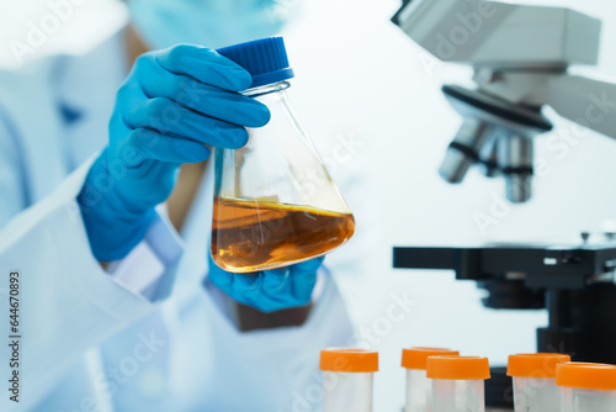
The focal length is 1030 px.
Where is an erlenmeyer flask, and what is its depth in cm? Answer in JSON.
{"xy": [274, 180], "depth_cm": 59.8}
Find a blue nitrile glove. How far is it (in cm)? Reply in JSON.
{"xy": [162, 138], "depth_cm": 66.3}
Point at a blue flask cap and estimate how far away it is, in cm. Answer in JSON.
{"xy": [261, 59], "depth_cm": 57.9}
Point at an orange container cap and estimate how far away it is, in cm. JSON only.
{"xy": [535, 364], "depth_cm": 58.1}
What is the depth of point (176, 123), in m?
0.65
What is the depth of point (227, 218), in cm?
59.6
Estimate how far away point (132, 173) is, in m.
0.72
